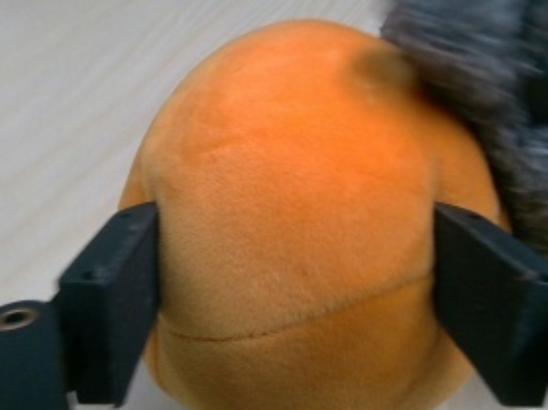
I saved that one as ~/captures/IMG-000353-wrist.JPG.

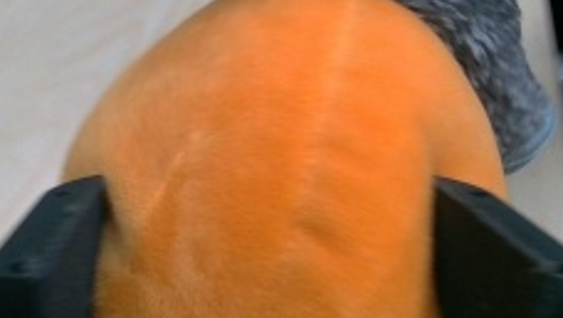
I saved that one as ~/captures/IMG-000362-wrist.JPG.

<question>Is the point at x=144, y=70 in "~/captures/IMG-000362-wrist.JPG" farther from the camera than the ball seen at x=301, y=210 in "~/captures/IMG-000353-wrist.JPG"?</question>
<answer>yes</answer>
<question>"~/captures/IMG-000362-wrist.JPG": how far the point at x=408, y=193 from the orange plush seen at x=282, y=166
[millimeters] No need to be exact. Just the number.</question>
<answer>22</answer>
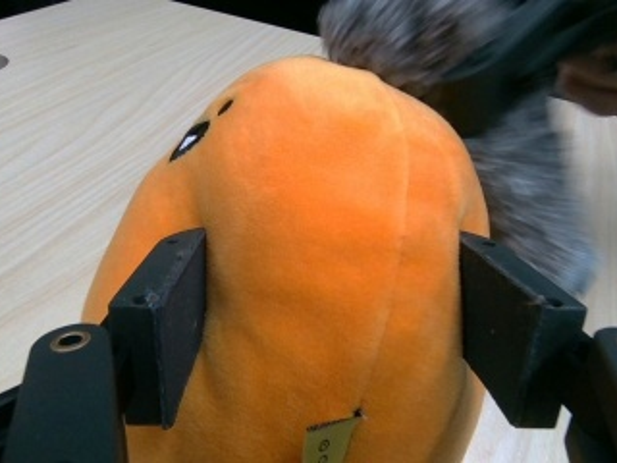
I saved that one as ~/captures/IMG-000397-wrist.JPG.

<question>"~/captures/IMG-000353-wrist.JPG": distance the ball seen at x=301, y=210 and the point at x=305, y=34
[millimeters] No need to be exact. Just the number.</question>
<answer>45</answer>
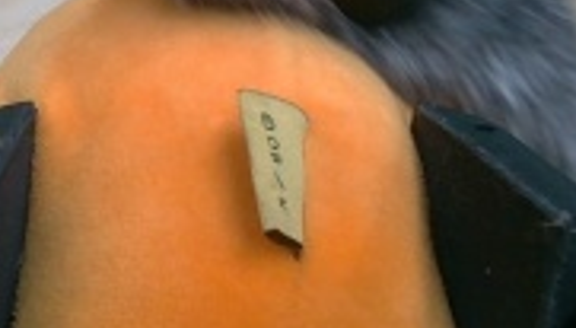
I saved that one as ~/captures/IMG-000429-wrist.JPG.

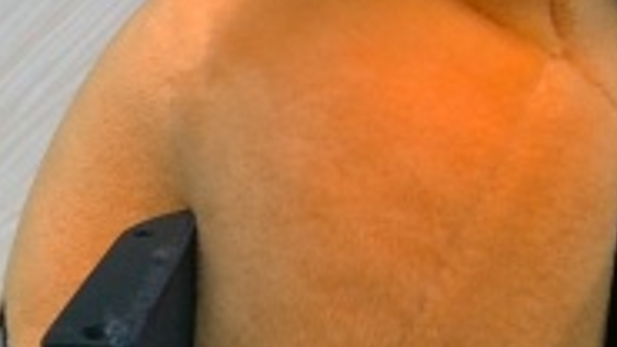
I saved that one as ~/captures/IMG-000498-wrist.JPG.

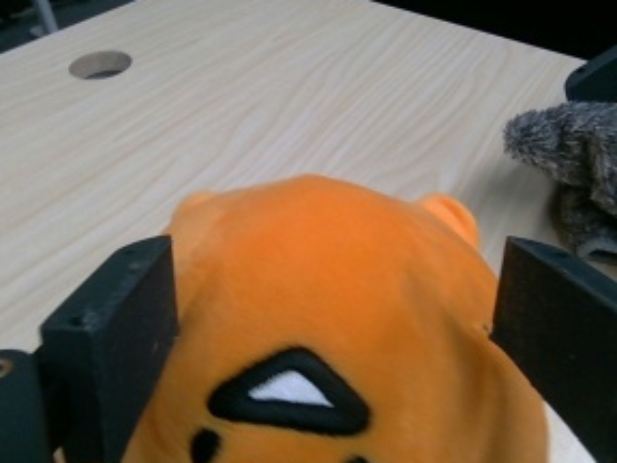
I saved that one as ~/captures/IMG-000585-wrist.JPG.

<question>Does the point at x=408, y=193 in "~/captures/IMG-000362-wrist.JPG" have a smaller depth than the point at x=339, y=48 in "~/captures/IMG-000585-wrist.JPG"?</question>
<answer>yes</answer>
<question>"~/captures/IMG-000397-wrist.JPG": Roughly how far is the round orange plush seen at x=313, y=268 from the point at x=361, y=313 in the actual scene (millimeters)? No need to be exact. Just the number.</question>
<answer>12</answer>
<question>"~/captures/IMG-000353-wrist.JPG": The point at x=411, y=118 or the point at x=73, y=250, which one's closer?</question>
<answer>point at x=411, y=118</answer>
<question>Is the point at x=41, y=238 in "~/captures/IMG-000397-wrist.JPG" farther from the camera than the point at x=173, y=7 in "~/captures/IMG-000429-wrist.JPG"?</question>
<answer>yes</answer>
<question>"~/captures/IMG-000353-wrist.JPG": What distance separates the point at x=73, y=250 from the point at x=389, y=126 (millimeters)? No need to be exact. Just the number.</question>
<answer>170</answer>
